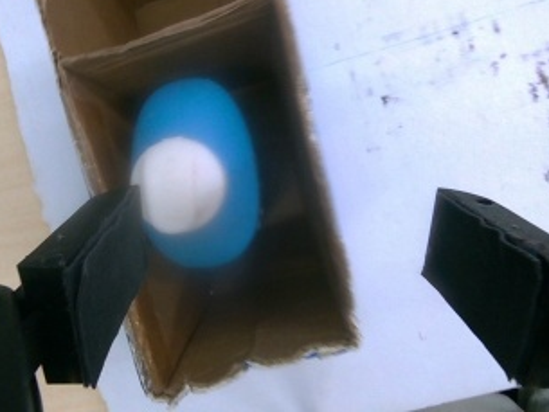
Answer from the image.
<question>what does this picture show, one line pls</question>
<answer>A gripper's view looking down at a rounded blue and white object inside a cardboard box compartment.</answer>
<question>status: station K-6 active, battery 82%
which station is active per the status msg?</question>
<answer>K-6</answer>
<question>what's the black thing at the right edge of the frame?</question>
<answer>A gripper jaw</answer>
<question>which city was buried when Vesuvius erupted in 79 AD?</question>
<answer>Pompeii was buried by the eruption of Vesuvius in 79 AD, along with nearby towns such as Herculaneum.</answer>
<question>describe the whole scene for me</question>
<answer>An open cardboard box with a divider sits on a white surface that has some dark marks at the upper right. One compartment holds a rounded blue object with a white round part on it. Black gripper jaws show at the left and right edges.</answer>
